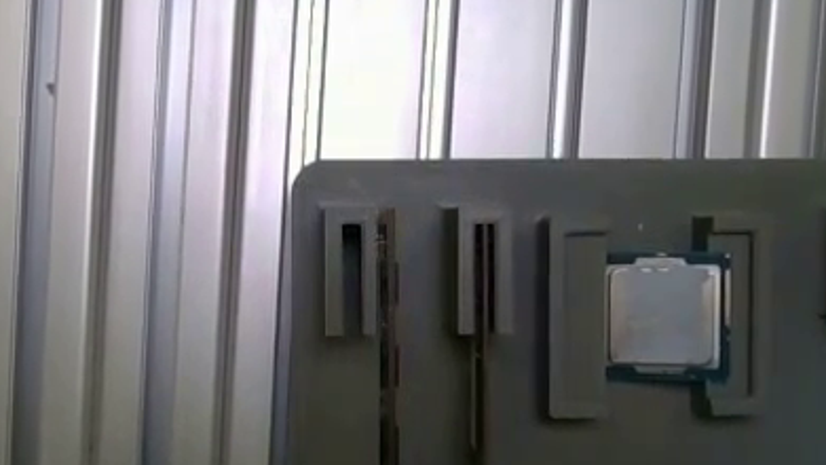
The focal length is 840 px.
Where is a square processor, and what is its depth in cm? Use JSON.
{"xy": [666, 296], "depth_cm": 23.7}
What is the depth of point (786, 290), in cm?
24.6
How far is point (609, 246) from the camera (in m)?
0.24
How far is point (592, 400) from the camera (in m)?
0.24
